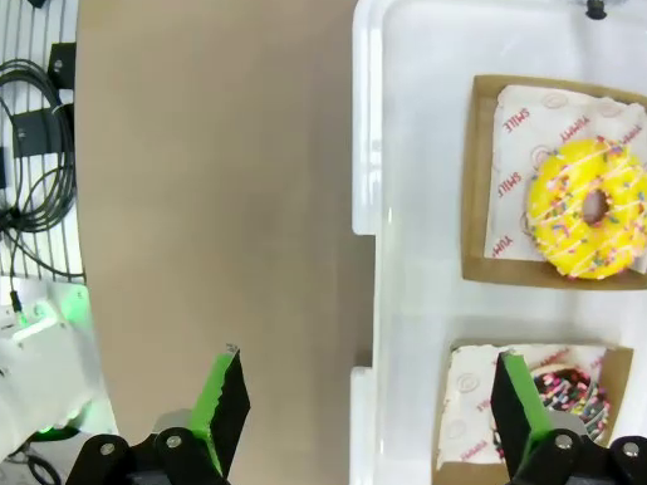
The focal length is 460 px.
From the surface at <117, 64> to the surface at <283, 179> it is 173 mm.
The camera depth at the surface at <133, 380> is 387 mm.
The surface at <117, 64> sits 330 mm from the camera.
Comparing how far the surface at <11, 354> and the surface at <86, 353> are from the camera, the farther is the surface at <86, 353>.
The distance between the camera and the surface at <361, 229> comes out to 298 mm.
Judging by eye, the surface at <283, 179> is 325 mm from the camera.
